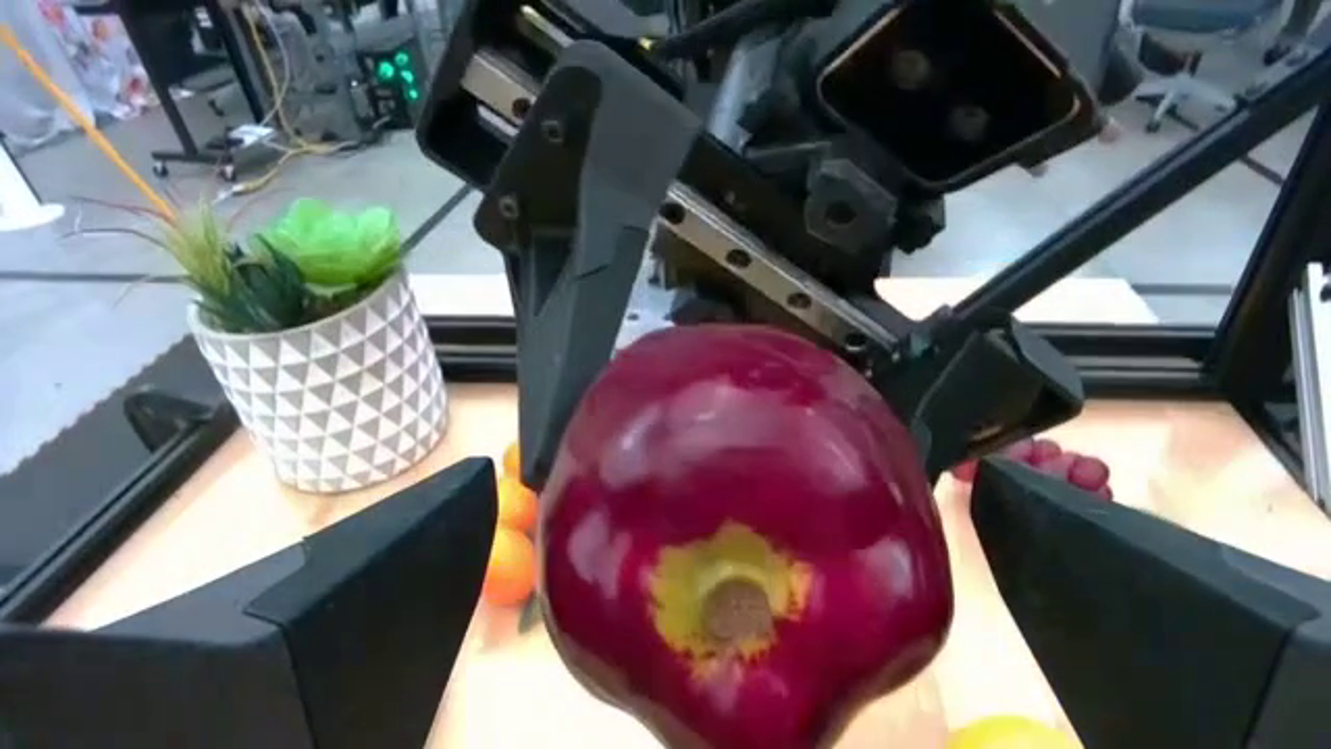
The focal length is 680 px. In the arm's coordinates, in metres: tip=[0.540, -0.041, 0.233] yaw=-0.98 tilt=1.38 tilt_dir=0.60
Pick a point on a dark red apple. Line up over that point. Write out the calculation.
Dark red apple: pixel (745, 579)
Spot straight below the gripper: (733, 498)
Error right in the picture ≈ -0.001 m
Error up in the picture ≈ -0.031 m
Picture right, in the arm's axes = (cos(yaw), sin(yaw)) = (cos(-0.98), sin(-0.98)) = (0.557, -0.830)
Picture up, in the arm's axes = (-sin(yaw), cos(yaw)) = (0.830, 0.557)
Move = error right · picture right + error up · picture up = -0.001 · (0.557, -0.830) + (-0.031) · (0.830, 0.557) = (-0.026, -0.016) m
Goal = tip + move = (0.540, -0.041) + (-0.026, -0.016) = (0.514, -0.057) m
Distance to move = √((-0.026)² + (-0.016)²) = 0.031 m
Lined up before moving (within 0.02 m)? 0.031 ≥ 0.02, so no
